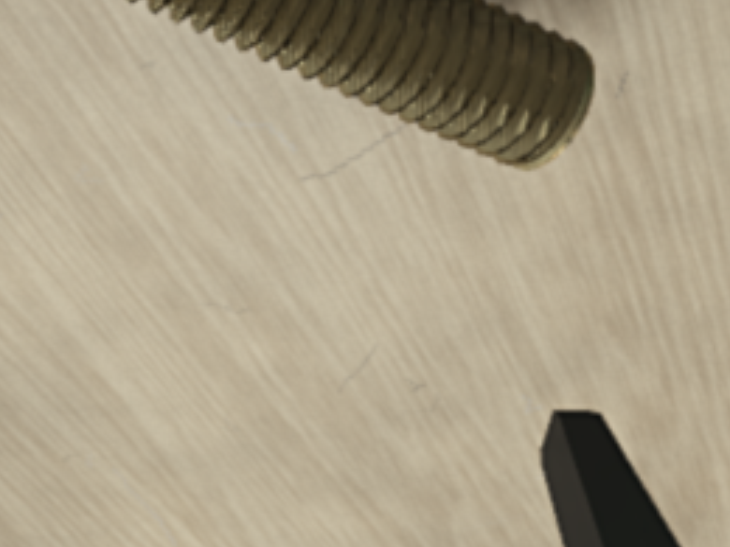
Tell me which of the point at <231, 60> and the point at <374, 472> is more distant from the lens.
point at <374, 472>

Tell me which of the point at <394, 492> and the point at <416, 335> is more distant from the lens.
point at <394, 492>

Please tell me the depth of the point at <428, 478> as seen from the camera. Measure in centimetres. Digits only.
21.9

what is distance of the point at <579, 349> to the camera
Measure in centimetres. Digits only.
19.3

